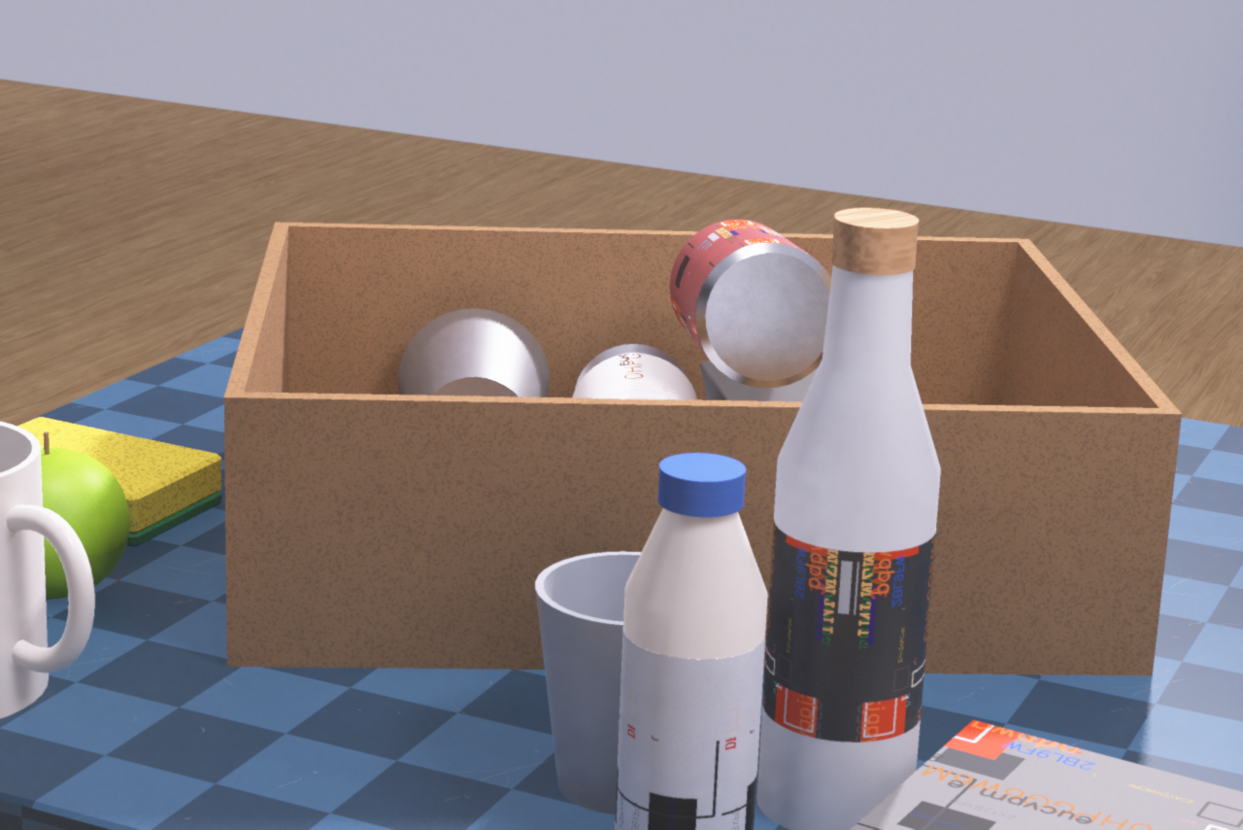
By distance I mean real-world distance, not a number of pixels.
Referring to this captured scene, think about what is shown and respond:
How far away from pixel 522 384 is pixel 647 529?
21.5 cm

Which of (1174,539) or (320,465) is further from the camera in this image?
(1174,539)

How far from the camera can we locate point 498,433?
3.419ft

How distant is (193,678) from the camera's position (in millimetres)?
1054

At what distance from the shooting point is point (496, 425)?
1.04 m

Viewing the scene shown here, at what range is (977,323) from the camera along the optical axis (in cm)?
134.7

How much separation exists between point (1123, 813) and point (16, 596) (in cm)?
43.9

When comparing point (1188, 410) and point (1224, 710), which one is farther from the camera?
point (1188, 410)

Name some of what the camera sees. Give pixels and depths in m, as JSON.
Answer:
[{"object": "bottle", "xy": [852, 549], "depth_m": 0.903}, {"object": "mug", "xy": [27, 577], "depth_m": 1.008}]

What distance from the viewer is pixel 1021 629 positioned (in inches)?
42.69

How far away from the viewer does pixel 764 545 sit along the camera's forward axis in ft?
3.49

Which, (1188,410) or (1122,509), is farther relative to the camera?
(1188,410)

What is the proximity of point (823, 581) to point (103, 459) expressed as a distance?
462 mm

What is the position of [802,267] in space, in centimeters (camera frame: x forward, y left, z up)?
(112.4, -8.1, 6.6)

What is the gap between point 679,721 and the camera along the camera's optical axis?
34.45 inches

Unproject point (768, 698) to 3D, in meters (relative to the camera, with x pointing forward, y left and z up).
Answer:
(0.944, -0.055, -0.106)

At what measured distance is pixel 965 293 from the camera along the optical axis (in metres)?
1.34

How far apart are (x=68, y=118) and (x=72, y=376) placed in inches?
85.28
